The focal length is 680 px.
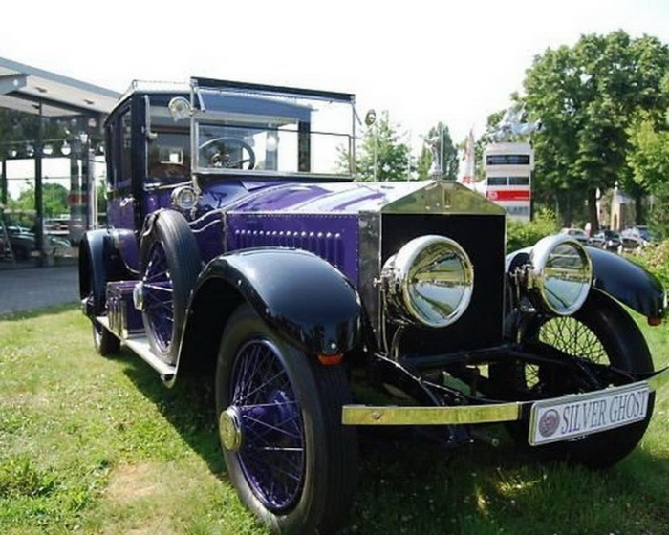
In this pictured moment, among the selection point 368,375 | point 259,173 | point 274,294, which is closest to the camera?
point 274,294

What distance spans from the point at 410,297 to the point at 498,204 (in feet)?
2.88

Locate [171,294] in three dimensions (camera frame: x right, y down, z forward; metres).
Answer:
(-1.00, 0.17, 4.21)

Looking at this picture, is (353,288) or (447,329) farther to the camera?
(447,329)

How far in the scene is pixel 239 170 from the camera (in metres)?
4.54

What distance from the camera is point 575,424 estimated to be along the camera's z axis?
9.05ft

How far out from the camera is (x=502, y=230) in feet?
11.1

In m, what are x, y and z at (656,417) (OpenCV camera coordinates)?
(2.01, 0.93, 4.28)

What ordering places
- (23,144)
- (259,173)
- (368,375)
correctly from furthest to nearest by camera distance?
(23,144) > (259,173) > (368,375)

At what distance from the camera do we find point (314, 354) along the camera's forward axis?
8.45 ft

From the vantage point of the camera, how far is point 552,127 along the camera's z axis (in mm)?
34469

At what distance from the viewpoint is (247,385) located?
9.99 ft

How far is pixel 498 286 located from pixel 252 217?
4.62ft

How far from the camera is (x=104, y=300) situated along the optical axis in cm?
559

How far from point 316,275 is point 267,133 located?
2272mm

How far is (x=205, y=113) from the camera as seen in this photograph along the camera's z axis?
175 inches

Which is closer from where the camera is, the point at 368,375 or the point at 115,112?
the point at 368,375

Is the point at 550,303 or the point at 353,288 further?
the point at 550,303

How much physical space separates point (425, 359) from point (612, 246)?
3039cm

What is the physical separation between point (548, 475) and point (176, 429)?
6.89ft

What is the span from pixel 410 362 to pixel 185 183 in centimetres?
229

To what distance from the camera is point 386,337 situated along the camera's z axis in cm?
308

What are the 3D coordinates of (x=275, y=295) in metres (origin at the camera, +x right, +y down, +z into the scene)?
(-0.23, 0.11, 2.65)
